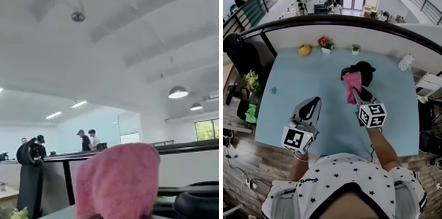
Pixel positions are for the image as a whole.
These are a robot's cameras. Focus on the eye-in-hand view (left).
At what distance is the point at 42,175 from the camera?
0.759m

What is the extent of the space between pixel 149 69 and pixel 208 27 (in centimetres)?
228.4

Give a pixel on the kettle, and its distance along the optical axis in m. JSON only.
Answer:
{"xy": [215, 208], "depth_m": 0.118}

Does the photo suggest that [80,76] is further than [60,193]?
Yes

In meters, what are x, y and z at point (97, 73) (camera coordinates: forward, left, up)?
(4.010, 0.308, 0.916)

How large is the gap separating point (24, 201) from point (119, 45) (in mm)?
4179

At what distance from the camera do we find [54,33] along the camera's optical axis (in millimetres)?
3074

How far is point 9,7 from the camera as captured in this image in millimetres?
2377

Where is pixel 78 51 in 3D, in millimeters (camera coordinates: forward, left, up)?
(3553, 706, 1328)

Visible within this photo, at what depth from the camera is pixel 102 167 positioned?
11.1 cm

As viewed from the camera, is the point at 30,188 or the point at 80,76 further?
the point at 80,76

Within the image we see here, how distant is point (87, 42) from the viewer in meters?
3.741

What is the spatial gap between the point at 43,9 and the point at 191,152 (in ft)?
10.781

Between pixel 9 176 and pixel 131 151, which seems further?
pixel 9 176

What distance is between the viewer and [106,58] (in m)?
4.252

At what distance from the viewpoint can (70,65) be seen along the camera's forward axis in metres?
3.403

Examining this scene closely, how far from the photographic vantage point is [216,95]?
5.210m

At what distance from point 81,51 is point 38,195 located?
11.190ft
